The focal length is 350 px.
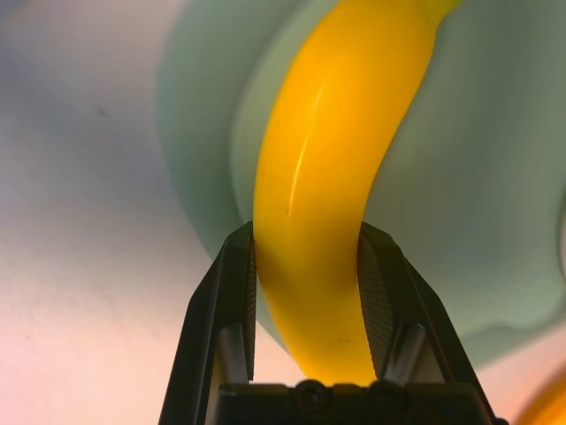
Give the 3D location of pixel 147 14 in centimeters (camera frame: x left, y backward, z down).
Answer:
(4.4, -11.5, -6.6)

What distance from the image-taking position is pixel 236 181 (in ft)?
0.460

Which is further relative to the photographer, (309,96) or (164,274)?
(164,274)

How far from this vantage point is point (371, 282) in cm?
10.4

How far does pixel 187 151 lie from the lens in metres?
0.132

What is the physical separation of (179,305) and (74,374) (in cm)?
6.2

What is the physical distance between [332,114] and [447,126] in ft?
0.226

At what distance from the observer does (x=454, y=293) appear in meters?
0.166

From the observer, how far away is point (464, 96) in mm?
134

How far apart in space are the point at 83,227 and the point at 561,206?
0.204 m

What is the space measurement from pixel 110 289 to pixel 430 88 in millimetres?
153

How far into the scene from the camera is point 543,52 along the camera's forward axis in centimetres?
13.0

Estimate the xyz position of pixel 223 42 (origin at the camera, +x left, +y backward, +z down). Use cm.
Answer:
(1.9, -11.9, -5.8)

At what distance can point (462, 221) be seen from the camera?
15.3cm

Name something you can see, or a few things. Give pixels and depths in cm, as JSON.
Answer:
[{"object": "yellow banana", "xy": [336, 177], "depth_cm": 10.0}]

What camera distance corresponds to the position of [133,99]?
12.4cm

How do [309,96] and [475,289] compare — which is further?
[475,289]
